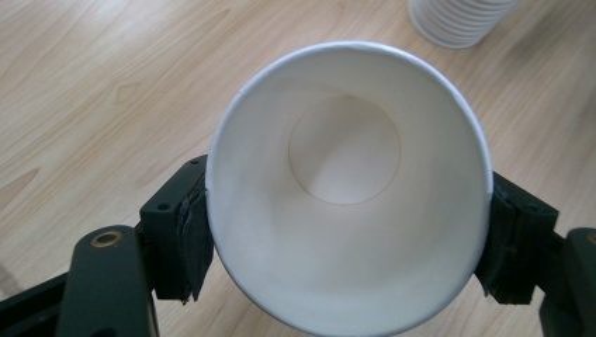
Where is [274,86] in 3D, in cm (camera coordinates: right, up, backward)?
(-0.6, 2.2, -8.3)

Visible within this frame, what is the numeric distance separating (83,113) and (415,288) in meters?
0.229

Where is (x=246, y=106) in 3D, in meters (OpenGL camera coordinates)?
(-0.014, 0.017, -0.081)

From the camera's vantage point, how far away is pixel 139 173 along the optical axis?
200 mm

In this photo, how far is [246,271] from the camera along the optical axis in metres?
0.082

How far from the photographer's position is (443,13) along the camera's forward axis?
0.756ft

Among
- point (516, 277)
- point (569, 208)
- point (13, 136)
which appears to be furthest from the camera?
point (569, 208)

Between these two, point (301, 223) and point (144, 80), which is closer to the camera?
point (301, 223)

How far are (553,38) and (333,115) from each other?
11.00 inches

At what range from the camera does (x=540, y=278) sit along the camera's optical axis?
0.072 m

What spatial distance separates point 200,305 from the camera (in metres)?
0.182

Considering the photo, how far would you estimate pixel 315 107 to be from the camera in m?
0.119

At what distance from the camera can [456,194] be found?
0.285 feet

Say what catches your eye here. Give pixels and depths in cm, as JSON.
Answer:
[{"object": "white paper cup", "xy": [347, 186], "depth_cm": 13.3}]

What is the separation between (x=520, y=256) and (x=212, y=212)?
7.6 cm

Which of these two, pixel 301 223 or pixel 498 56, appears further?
pixel 498 56

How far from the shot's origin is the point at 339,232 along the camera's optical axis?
0.362 ft

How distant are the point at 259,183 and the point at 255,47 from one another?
0.168 meters
